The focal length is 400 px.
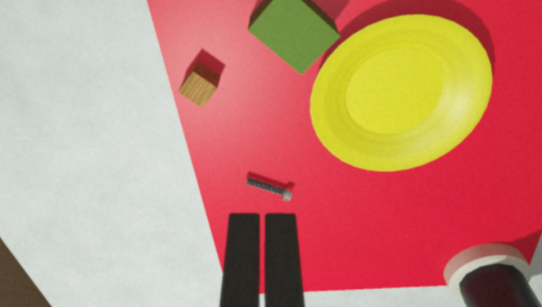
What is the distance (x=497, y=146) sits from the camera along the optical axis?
15.40 inches

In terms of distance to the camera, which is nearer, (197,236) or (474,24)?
(474,24)

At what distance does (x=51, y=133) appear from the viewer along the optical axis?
386mm

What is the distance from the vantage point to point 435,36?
315 mm

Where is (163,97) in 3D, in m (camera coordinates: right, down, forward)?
(-0.099, -0.051, 0.363)

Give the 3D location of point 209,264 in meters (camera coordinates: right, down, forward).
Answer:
(-0.077, 0.137, 0.498)

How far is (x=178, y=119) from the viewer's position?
377mm

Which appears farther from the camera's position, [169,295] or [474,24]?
[169,295]

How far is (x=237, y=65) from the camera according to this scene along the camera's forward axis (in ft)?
1.128

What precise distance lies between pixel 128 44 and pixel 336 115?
0.623 ft

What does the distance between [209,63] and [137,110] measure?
0.279 ft

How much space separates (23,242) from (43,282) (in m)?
0.076

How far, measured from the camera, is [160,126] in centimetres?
38.1

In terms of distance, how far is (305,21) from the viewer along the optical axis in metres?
0.288

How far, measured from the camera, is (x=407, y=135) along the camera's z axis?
1.236 feet

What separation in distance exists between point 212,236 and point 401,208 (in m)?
0.214

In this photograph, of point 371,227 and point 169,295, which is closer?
point 371,227
